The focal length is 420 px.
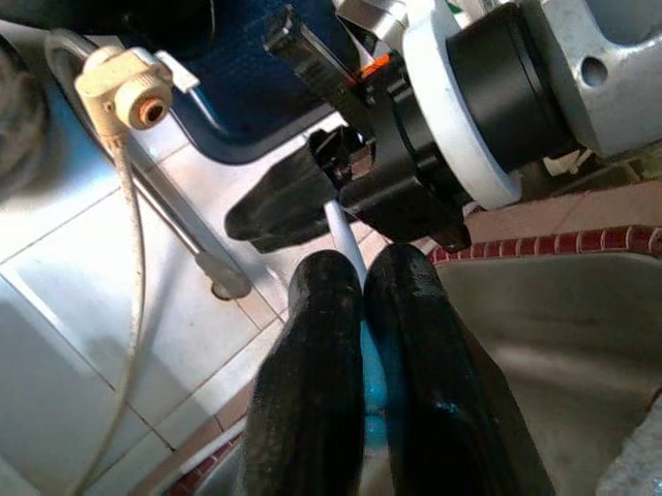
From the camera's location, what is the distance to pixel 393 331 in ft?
0.229

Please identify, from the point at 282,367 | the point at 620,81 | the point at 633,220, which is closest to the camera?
the point at 282,367

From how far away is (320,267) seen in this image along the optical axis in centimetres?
8.7

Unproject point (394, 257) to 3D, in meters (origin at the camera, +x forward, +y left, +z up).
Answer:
(0.089, -0.013, -0.002)

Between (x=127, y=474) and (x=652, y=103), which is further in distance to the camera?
(x=127, y=474)

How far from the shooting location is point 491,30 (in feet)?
0.351

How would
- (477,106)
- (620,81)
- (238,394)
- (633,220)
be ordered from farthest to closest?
(238,394) > (633,220) > (477,106) > (620,81)

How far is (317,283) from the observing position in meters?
0.080

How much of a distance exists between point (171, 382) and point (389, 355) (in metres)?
0.468

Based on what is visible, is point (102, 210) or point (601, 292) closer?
point (601, 292)

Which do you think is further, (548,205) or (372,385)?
(548,205)

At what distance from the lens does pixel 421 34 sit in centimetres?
10.7

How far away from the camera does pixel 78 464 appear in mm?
429

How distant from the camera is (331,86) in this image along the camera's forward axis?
132 millimetres

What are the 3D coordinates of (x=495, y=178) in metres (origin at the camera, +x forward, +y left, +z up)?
(0.111, -0.044, 0.019)

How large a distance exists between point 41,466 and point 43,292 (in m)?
0.175

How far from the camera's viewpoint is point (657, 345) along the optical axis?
0.322m

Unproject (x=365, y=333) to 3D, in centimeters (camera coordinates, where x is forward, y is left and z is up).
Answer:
(8.5, -0.7, -1.8)

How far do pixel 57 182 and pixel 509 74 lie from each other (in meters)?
0.484

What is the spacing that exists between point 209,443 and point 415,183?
40.6cm

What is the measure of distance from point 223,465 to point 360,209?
14.82 inches

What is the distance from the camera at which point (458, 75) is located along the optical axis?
10.9cm

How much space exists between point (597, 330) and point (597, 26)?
347 mm
